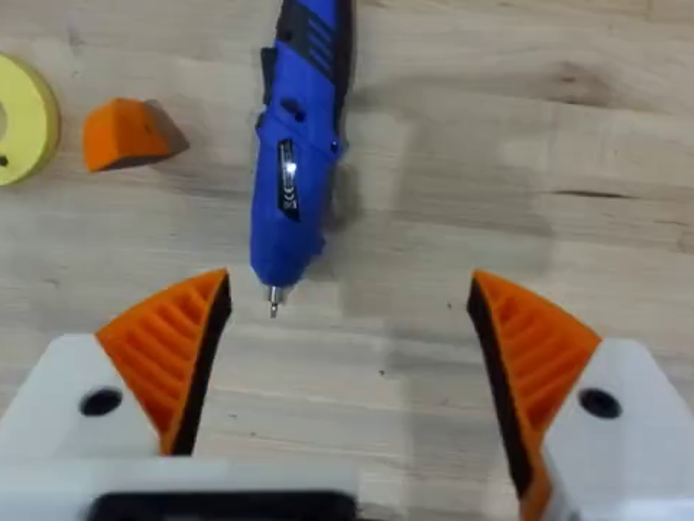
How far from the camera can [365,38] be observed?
0.346 m

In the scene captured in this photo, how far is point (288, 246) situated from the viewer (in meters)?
0.334

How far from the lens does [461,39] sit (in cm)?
34.8

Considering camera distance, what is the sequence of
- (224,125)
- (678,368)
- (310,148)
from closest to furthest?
(310,148) → (224,125) → (678,368)

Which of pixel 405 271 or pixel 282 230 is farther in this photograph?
pixel 405 271

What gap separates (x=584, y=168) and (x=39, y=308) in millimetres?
404

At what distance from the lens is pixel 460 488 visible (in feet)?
1.395

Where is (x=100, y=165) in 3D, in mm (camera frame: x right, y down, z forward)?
(-130, -50, 276)

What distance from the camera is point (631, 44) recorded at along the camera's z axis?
34.9 centimetres

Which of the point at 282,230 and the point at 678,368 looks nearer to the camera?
the point at 282,230

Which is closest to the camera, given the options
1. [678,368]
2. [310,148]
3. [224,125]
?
[310,148]

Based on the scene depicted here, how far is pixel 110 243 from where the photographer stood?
376 mm

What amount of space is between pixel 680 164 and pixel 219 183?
12.57 inches

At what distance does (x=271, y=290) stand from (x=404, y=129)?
0.144 meters

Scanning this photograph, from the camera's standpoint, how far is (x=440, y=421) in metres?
0.412

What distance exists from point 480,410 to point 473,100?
0.229 m

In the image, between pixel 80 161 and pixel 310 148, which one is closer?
pixel 310 148

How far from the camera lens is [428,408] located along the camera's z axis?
1.341 ft

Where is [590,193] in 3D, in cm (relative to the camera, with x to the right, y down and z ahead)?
(17.0, -4.7, 37.2)

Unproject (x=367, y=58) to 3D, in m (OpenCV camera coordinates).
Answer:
(0.014, -0.134, 0.349)

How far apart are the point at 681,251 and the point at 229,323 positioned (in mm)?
331

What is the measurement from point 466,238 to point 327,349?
13.1cm

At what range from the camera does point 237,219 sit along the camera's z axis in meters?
0.373
